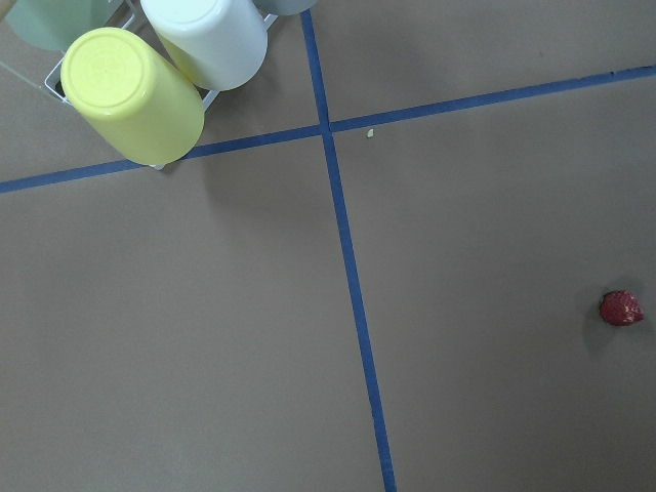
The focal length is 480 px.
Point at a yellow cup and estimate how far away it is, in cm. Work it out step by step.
Pixel: (130, 94)
Edges: (98, 132), (164, 60)
Size in pixels = sqrt((164 - 98)**2 + (132 - 60)**2) = 98 px
Actual size ~ 6.1 cm
Depth = focal length * actual size / size in pixels = 480 * 6.1 / 98 = 29.9 cm
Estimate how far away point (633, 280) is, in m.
0.419
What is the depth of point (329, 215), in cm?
42.8
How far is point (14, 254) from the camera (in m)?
0.430
